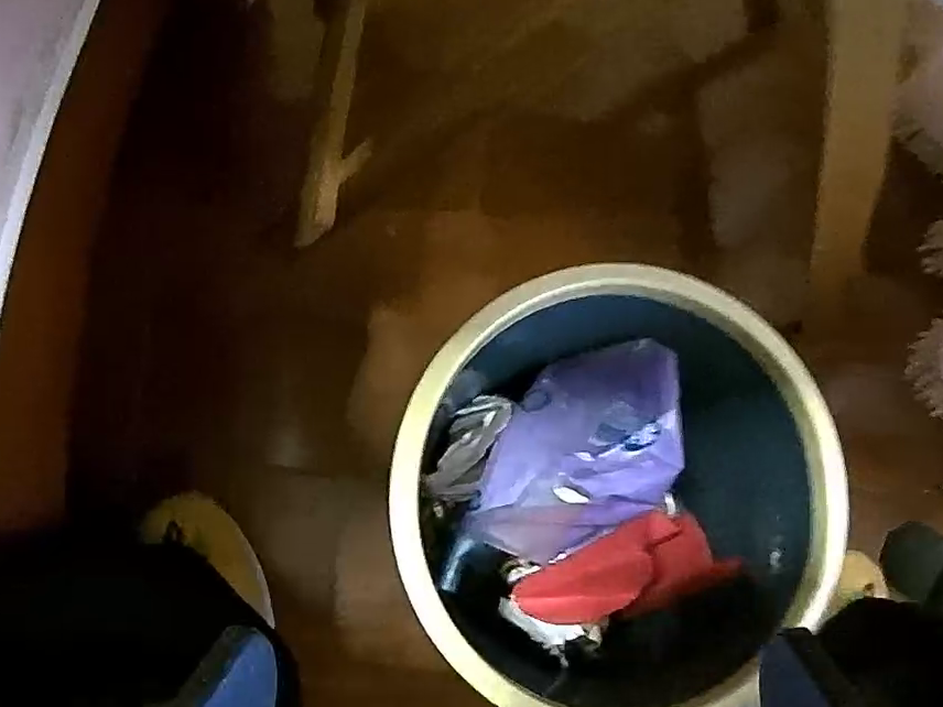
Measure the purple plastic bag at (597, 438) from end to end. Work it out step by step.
True size ~ 14.7 cm
Edges: (529, 560), (653, 340)
Size in the image = sqrt((653 - 529)**2 + (560 - 340)**2) = 253 px
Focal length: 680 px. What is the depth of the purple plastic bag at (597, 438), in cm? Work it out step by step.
Distance = focal length * true size / size in the image = 680 * 14.7 / 253 = 39.5 cm
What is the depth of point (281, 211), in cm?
55.7
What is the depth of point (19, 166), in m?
0.252
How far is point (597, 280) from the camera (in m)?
0.335
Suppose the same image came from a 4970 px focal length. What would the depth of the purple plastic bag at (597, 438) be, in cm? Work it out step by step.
Distance = focal length * true size / size in the image = 4970 * 14.7 / 253 = 288.8 cm
